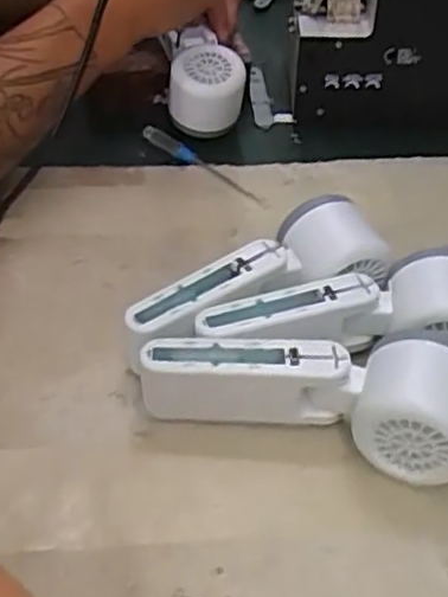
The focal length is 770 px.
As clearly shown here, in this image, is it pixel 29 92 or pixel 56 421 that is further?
pixel 29 92

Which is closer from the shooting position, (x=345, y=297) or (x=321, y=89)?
(x=345, y=297)

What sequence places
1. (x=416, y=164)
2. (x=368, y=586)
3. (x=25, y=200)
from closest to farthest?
1. (x=368, y=586)
2. (x=25, y=200)
3. (x=416, y=164)

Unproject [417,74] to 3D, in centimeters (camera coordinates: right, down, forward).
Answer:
(15.2, -17.6, 59.3)

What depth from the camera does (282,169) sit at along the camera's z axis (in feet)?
1.917

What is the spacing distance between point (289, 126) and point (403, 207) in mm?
136

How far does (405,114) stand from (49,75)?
11.23 inches

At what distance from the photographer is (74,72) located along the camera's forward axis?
1.587 feet

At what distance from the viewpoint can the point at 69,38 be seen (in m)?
0.488

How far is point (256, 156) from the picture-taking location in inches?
24.54

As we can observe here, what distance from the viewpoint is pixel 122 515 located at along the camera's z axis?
0.373 meters

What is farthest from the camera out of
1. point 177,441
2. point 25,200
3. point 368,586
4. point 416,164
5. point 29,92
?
point 416,164

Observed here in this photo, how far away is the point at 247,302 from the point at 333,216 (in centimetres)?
8.2

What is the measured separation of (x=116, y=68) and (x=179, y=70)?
0.238 feet

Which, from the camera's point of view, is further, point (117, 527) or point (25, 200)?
point (25, 200)

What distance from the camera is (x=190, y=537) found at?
0.366 metres

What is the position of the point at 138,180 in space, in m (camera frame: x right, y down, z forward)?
(-0.064, -0.088, 0.568)

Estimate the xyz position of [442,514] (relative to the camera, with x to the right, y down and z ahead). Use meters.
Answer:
(0.104, 0.101, 0.384)

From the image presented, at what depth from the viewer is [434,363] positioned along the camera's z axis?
1.232ft

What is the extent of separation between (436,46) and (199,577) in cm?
42.4

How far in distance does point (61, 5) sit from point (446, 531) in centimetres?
38.7

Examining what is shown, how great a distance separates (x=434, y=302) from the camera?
1.337 feet

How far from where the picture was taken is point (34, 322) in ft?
1.506
